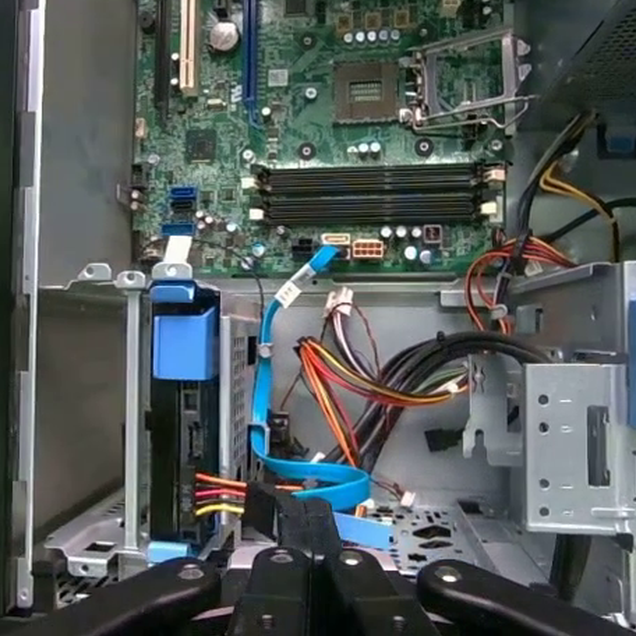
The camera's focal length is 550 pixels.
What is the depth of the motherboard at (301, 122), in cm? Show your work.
Physical span ≈ 23.4 cm
Edges: (135, 122), (501, 122)
Span in the image = 501 - 135 = 366 px
Distance = focal length * physical span / span in the image = 550 * 23.4 / 366 = 35.2 cm
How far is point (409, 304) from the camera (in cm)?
35.6
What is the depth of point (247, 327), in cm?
27.4
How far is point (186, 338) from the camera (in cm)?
22.4
